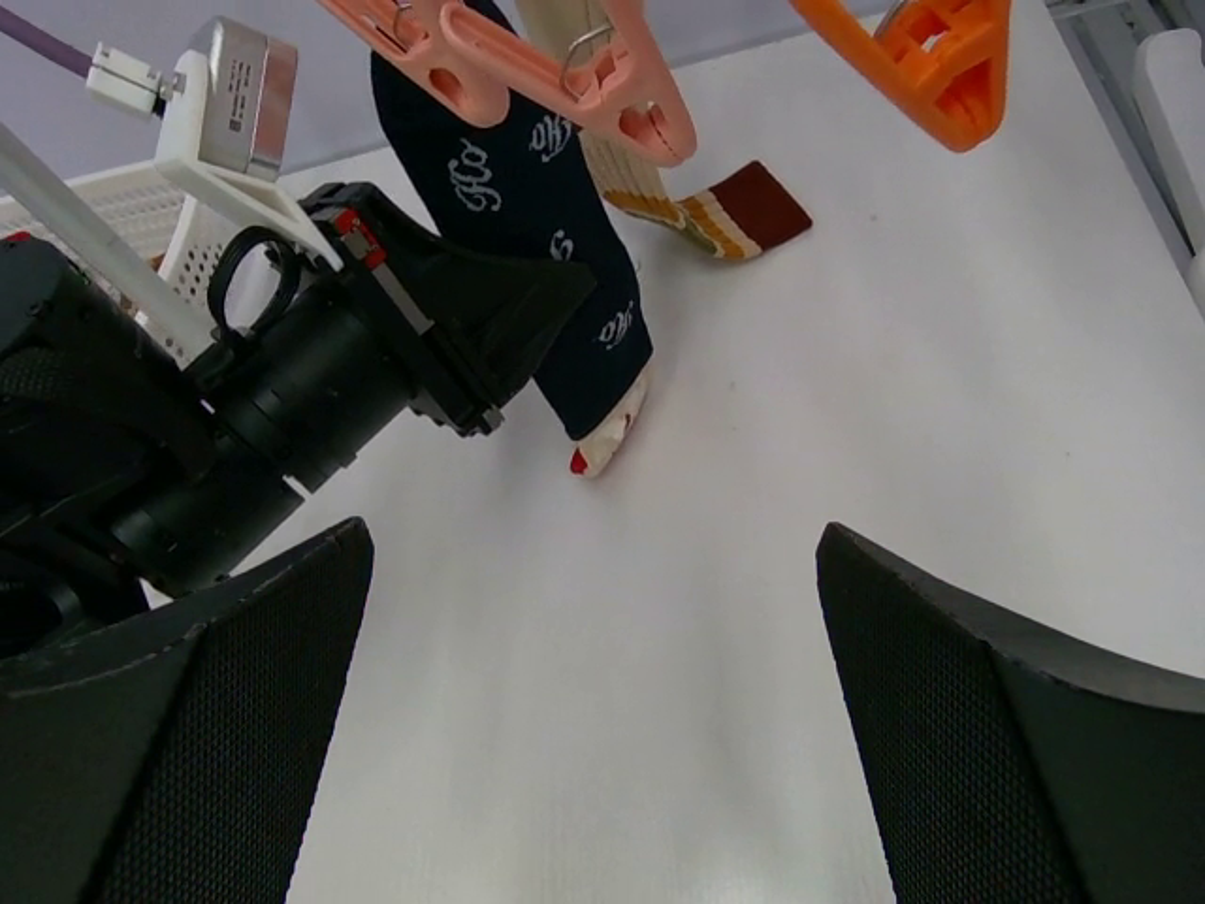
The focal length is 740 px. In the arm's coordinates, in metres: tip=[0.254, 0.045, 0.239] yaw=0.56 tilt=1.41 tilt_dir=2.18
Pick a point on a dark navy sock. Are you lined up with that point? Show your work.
Dark navy sock: at (503, 189)
Spot straight below the gripper: (749, 729)
Error right in the picture ≈ -0.053 m
Error up in the picture ≈ 0.173 m
Picture right, in the arm's axes = (cos(yaw), sin(yaw)) = (cos(0.56), sin(0.56)) = (0.847, 0.531)
Picture up, in the arm's axes = (-sin(yaw), cos(yaw)) = (-0.531, 0.847)
Move = error right × picture right + error up × picture up = -0.053 × (0.847, 0.531) + 0.173 × (-0.531, 0.847) = (-0.137, 0.118) m
Target = tip + move = (0.254, 0.045) + (-0.137, 0.118) = (0.117, 0.163) m
Length of the move = √((-0.137)² + 0.118²) = 0.181 m
Lined up (within 0.02 m)? 0.181 ≥ 0.02, so no
